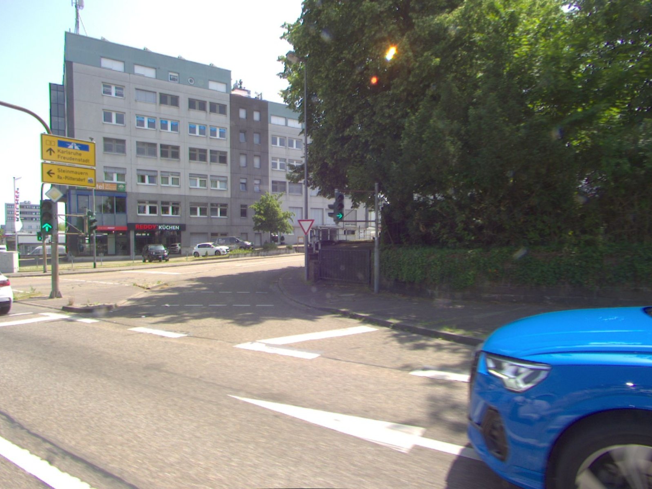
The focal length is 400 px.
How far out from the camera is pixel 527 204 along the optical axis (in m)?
10.1

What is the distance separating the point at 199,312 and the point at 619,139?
10.9 m

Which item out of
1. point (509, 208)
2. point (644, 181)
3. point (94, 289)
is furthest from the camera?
point (94, 289)

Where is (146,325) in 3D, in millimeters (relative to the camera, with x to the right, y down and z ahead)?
(-3881, 1691, 8388)

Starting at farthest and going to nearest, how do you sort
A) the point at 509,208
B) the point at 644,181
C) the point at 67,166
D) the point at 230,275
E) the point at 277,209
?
the point at 277,209 → the point at 230,275 → the point at 67,166 → the point at 509,208 → the point at 644,181

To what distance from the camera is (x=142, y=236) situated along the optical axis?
147 ft

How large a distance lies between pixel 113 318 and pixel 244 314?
3.14m

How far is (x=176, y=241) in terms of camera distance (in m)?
47.2

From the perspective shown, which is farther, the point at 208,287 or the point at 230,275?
the point at 230,275

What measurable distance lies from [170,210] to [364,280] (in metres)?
37.6

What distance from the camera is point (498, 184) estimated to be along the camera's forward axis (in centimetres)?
990

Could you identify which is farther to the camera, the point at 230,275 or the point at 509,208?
the point at 230,275

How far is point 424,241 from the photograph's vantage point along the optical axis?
14535 millimetres

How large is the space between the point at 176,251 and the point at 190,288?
37.4 metres

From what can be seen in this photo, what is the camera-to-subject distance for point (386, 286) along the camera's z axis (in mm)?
13714

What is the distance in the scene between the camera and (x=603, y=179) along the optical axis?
9775 millimetres

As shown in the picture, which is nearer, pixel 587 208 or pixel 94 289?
pixel 587 208

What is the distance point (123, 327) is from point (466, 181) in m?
8.76

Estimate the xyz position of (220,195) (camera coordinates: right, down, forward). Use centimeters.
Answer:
(-1345, -592, 5017)

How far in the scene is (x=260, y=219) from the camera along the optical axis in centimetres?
4655

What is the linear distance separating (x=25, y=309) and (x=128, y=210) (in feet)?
119

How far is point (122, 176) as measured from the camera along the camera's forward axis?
4404 cm

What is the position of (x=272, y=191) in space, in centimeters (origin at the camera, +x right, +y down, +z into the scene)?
(-732, -692, 5462)
